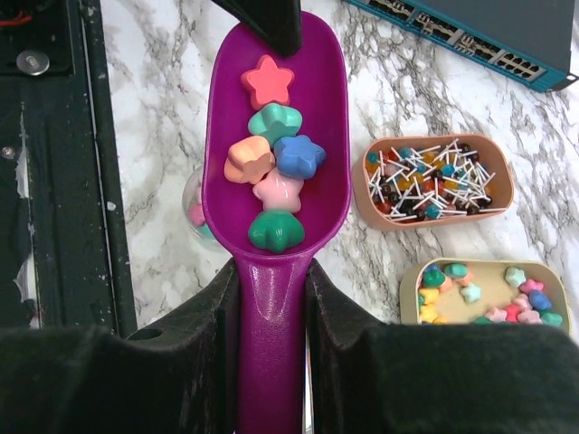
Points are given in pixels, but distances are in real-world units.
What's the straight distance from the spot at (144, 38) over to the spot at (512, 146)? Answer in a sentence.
Measured point to point, the spot at (144, 38) and the spot at (512, 146) are 0.498 meters apart.
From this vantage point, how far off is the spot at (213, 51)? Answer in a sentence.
From the look of it, the spot at (213, 51) is 0.424 meters from the camera.
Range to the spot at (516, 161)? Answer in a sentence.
The camera's distance to the spot at (516, 161) comes out to 0.484 meters.
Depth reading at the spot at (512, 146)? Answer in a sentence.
The photo places the spot at (512, 146) at a depth of 0.489 meters.
